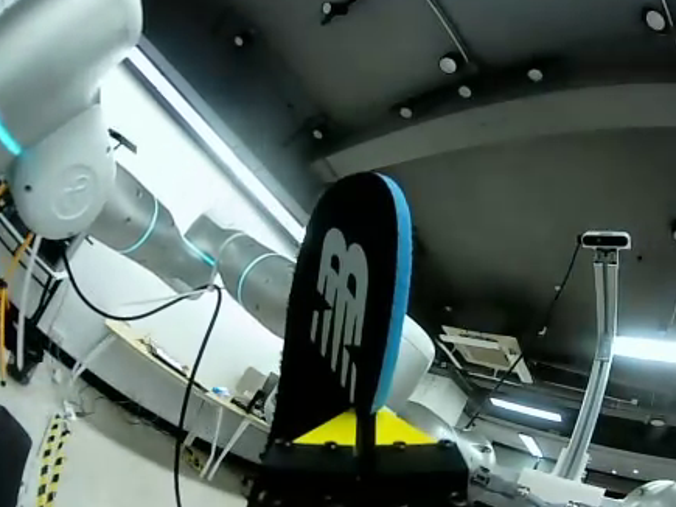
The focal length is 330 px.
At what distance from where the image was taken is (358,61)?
7.567ft

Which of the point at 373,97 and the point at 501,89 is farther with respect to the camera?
the point at 373,97

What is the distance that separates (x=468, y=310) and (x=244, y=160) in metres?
3.225

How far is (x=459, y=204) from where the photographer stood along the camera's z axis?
9.366ft

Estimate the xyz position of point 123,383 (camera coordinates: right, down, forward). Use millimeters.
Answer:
(-2054, 1134, 2411)

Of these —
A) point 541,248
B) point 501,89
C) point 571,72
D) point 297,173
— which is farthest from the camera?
point 297,173

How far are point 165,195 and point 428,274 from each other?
3133 millimetres

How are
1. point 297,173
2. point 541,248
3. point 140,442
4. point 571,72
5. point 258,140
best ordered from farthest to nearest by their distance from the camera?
point 297,173, point 258,140, point 541,248, point 140,442, point 571,72

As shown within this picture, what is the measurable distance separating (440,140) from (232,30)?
2.364 m

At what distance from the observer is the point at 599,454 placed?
11.380 ft

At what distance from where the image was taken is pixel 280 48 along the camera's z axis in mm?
2584

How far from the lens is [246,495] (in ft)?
7.685

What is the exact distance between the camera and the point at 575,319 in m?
2.756

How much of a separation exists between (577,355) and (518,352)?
105.3cm

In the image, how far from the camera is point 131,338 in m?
2.176

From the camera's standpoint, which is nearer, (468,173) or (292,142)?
(468,173)

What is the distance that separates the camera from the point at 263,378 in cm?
325.9

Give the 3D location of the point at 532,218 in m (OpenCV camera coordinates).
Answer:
(1.621, -0.335, 2.406)

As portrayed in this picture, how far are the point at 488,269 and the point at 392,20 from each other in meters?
2.585

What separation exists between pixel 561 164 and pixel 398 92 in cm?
135.0

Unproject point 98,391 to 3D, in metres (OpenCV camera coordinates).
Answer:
(-2.280, 1.179, 2.243)

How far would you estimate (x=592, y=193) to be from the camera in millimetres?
1837

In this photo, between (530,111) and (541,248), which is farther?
(541,248)
